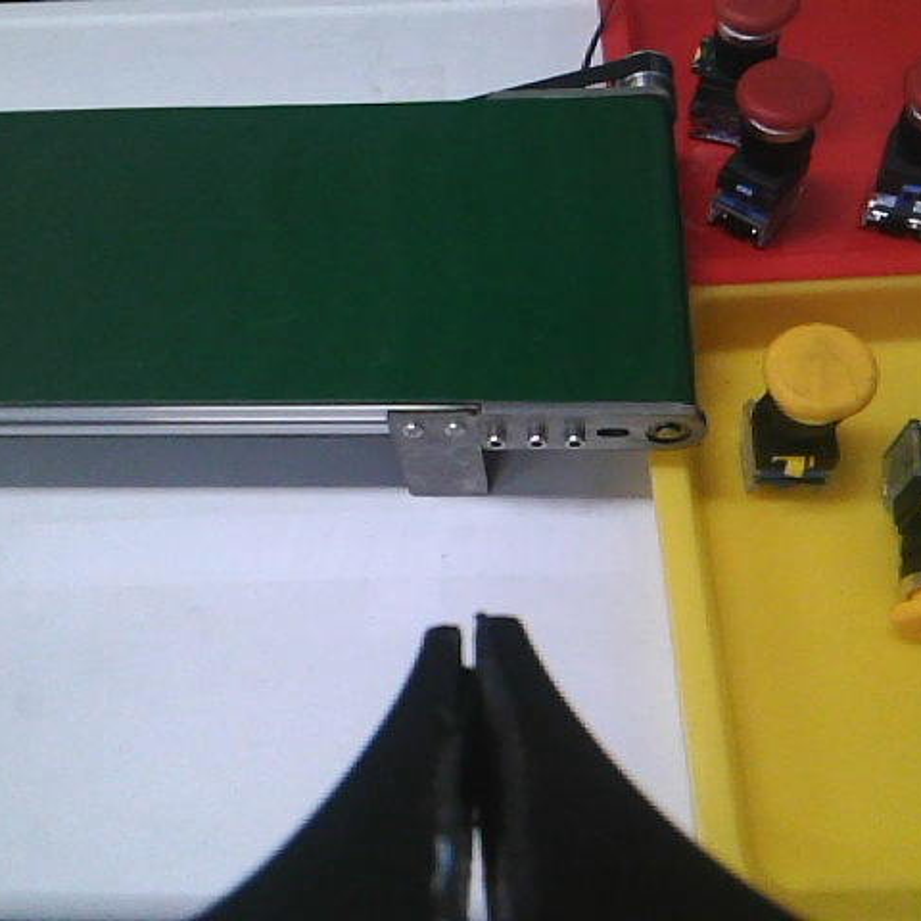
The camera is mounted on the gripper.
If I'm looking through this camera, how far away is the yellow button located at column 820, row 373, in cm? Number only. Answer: 32.5
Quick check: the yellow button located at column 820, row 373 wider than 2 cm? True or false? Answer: True
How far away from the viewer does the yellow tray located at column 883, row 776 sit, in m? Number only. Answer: 0.334
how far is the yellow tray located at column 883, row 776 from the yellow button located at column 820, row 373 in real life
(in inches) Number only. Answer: 5.6
